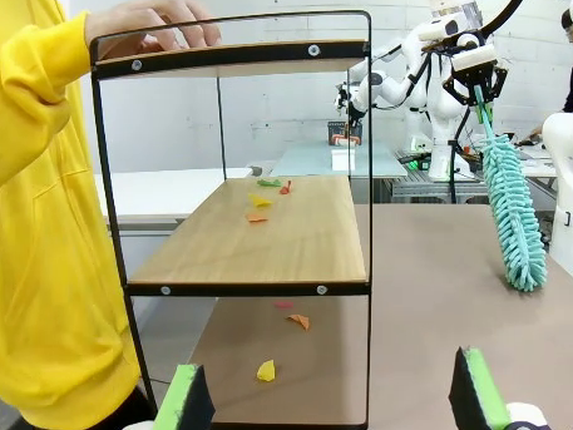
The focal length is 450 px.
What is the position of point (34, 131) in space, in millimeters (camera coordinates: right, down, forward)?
(-219, -76, 349)

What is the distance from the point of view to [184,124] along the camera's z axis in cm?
309.1

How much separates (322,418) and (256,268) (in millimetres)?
168

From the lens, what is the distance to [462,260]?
76.1cm

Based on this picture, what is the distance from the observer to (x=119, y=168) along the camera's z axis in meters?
2.20

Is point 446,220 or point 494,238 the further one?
point 446,220

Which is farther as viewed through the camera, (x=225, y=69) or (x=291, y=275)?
(x=291, y=275)

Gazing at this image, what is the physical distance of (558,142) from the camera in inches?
35.08

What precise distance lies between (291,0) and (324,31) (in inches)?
14.39

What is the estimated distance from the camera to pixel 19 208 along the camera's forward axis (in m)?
0.43

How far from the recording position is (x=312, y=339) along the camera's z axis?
1.811ft

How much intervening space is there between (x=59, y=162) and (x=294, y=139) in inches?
126.41

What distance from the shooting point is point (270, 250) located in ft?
1.35

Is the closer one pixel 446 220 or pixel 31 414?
pixel 31 414

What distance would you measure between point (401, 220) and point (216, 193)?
51.6 cm

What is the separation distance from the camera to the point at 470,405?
4.38 inches

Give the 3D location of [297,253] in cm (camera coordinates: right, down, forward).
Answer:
(1.0, 3.4, 39.8)
